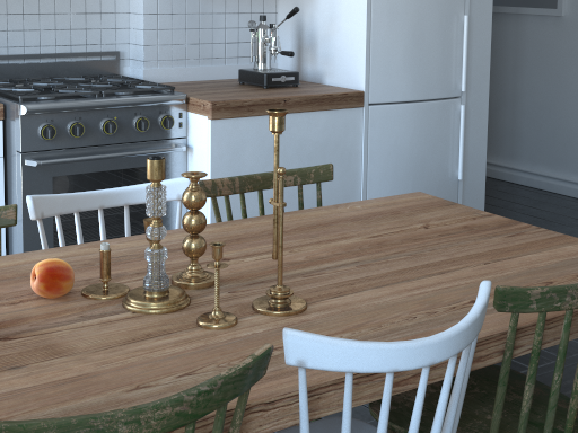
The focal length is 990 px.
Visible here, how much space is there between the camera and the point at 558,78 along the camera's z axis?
20.6ft

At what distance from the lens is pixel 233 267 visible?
2.35 m

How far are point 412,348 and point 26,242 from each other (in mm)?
2510

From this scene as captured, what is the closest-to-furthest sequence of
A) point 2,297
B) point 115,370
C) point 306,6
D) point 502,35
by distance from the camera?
point 115,370, point 2,297, point 306,6, point 502,35

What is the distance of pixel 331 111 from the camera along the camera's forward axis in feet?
14.1

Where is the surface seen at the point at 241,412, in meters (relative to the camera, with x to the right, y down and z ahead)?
(-0.07, 0.30, 1.56)

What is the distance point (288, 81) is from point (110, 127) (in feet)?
3.06

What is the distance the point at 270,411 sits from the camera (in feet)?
5.41

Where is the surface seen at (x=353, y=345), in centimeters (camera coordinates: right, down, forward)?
(10, 20, 159)

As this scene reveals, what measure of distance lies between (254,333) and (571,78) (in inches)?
188

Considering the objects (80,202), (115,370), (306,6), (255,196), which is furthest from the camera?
(306,6)

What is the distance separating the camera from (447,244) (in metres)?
2.56

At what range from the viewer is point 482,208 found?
5.05 metres

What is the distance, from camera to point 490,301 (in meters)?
2.12

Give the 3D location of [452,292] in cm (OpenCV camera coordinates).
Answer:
(35, 16, 218)

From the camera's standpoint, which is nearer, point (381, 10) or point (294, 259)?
point (294, 259)

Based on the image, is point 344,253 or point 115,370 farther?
point 344,253

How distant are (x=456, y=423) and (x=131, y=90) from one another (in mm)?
2486

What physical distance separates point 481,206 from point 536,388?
2745 mm

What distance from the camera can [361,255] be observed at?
2455mm

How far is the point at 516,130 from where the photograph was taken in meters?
6.65

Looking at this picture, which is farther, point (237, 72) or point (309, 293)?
point (237, 72)

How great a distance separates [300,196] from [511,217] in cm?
309
